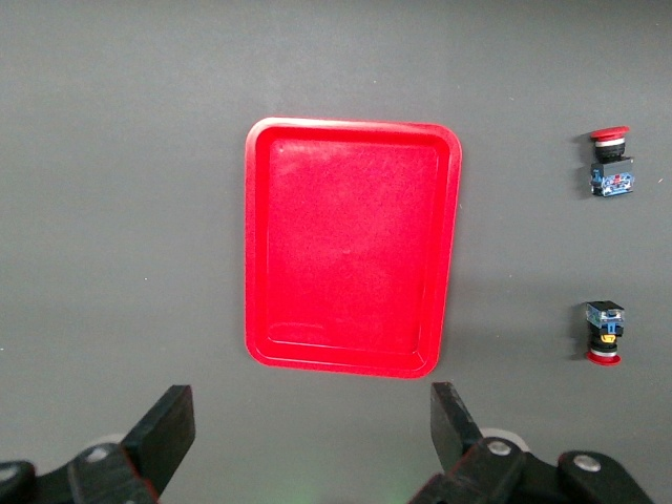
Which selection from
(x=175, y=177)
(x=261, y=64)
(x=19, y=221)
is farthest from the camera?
(x=19, y=221)

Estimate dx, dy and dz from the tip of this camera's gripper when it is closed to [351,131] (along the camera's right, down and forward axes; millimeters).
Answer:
(25, -215, 334)

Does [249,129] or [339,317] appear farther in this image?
[339,317]

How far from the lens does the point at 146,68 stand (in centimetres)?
52.3

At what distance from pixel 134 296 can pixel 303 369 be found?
0.890 ft

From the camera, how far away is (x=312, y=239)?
55.1 centimetres

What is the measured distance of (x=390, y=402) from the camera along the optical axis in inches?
23.41

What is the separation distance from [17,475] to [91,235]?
56.4 centimetres

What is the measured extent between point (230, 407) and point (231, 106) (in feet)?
1.437

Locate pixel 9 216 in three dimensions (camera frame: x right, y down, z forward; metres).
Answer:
(-0.479, -0.058, 0.587)

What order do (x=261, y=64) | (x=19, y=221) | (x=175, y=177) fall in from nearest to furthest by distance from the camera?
(x=261, y=64) < (x=175, y=177) < (x=19, y=221)

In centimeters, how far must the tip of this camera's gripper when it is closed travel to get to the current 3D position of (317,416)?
48.1

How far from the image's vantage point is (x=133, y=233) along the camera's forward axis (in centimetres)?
57.4

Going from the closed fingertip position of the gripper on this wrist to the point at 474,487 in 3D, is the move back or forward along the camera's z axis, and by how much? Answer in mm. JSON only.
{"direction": "back", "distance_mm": 80}

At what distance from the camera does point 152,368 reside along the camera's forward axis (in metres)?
0.619

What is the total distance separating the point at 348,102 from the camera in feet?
1.671

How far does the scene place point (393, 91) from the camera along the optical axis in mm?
502

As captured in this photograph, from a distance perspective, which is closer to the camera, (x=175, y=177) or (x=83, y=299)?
(x=175, y=177)

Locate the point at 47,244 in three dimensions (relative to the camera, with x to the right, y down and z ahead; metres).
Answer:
(-0.427, -0.018, 0.590)

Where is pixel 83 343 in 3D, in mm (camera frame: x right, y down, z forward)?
(-394, 135, 621)

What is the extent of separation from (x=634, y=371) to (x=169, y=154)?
0.696 metres

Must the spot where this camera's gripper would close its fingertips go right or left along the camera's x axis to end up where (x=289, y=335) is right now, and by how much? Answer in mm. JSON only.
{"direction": "left", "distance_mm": 61}

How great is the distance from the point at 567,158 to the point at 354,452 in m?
0.508

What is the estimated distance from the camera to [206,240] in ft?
1.860

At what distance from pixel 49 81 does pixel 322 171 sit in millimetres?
385

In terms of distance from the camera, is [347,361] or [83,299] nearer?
[347,361]

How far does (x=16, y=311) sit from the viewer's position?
62.0 centimetres
